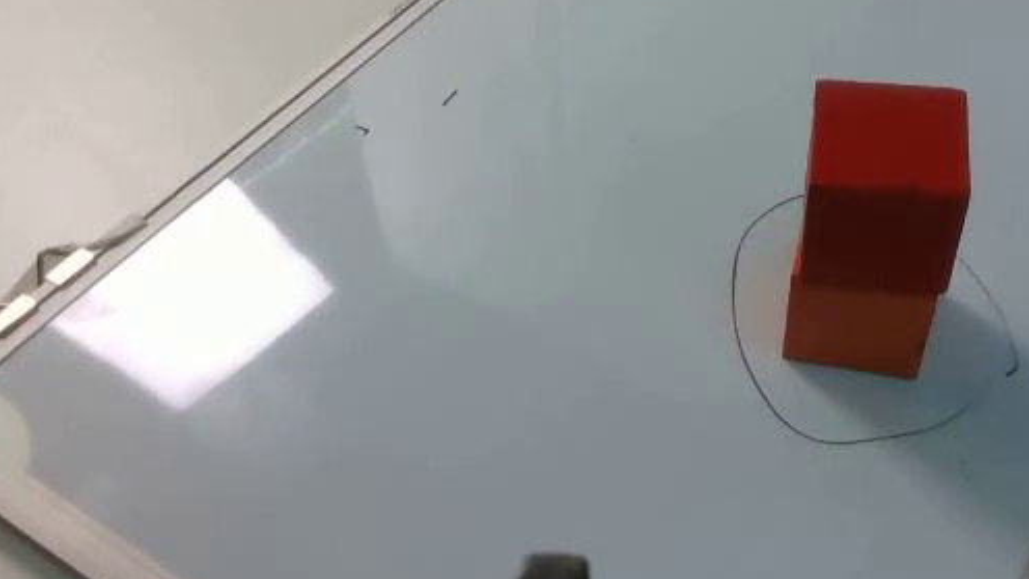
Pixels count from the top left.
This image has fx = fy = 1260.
how far is the red cube at pixel column 886, row 162 from the whiteboard at pixel column 426, row 353 in real life
A. 31 cm
B. 12 cm
C. 8 cm
D. 19 cm
-> D.
Measured side to side, is the red cube at pixel column 886, row 162 larger than 8 cm?
A. No
B. Yes
-> A.
Which of these is closer to the viewer: the whiteboard at pixel column 426, row 353 or the red cube at pixel column 886, row 162?
A. the whiteboard
B. the red cube
-> B.
